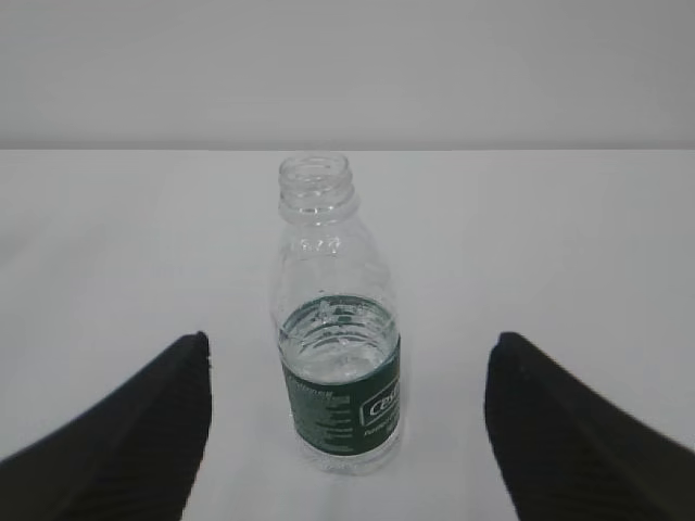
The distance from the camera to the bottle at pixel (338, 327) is 23.3 centimetres.
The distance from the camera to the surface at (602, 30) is 49.7 centimetres.
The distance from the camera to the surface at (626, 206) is 46.3 centimetres.
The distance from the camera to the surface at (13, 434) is 32.3 centimetres.
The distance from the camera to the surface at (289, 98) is 58.2 centimetres.
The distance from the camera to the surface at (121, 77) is 59.5 centimetres.
